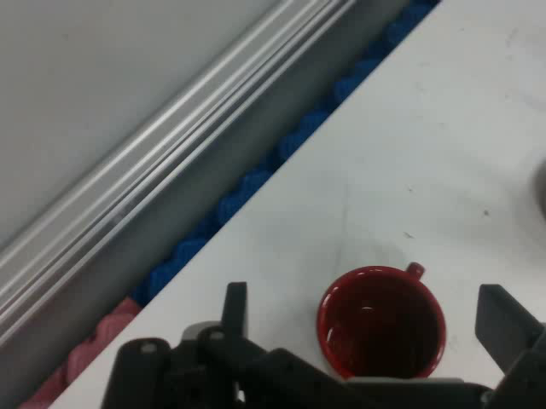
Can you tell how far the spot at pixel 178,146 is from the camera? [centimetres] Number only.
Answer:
57.8
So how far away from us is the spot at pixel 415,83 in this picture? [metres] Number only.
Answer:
0.635
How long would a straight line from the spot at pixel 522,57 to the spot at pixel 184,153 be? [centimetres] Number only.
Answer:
43.2
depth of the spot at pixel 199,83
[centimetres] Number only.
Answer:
59.2
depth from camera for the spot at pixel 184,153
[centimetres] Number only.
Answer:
58.6
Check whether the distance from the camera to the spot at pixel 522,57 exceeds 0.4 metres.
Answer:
yes
